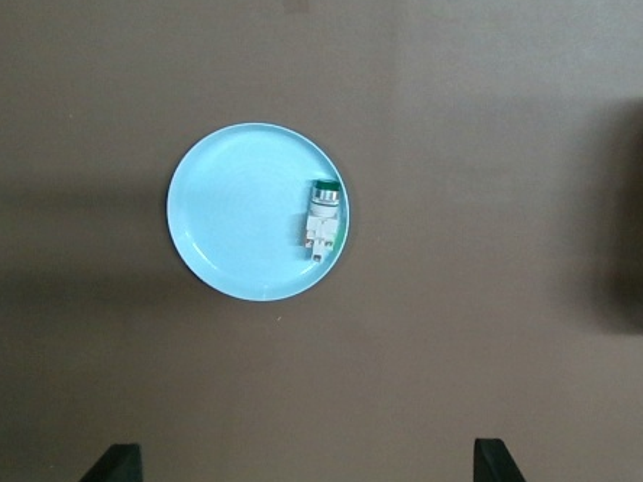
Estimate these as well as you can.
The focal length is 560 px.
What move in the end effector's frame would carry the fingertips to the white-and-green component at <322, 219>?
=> 0.015m left, 0.050m up, 0.396m forward
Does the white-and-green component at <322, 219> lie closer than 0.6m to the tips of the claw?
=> Yep
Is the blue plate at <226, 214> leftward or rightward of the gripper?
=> Left
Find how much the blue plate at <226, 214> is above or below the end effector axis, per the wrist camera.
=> 0.053m up
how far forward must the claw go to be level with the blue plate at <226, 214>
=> 0.426m
